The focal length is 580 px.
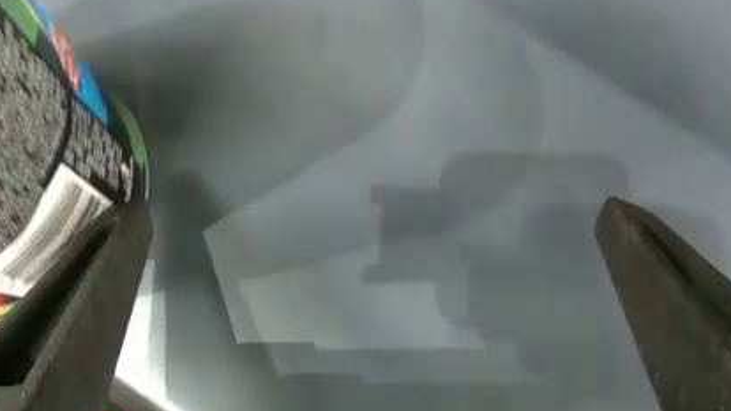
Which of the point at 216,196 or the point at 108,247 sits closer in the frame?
the point at 108,247

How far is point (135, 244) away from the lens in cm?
11.4

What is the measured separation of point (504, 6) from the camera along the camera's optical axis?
0.577ft

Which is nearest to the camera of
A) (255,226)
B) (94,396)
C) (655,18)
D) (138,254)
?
(94,396)

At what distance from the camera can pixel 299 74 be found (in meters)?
0.161

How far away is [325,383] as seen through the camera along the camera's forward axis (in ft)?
0.449

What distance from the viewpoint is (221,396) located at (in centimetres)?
13.4

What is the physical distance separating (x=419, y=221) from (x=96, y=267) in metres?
0.083

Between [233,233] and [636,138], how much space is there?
11.4cm

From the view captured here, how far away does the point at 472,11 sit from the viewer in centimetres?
17.4

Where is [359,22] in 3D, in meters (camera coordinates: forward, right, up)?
(0.168, -0.002, 0.052)

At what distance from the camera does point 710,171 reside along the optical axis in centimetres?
16.8

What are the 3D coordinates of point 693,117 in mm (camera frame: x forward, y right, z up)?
(173, 93, 25)

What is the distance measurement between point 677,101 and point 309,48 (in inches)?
4.15

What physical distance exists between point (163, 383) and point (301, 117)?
0.252 ft

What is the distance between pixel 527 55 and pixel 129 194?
115mm

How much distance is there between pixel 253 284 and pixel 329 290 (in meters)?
0.019

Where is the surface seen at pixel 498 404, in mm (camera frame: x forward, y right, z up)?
(141, 32, -49)

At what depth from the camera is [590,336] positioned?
0.491 ft

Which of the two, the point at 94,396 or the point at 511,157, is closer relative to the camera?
the point at 94,396

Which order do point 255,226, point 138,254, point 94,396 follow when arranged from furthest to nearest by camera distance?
point 255,226, point 138,254, point 94,396

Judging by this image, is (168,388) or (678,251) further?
(168,388)

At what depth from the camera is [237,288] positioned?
0.141 metres
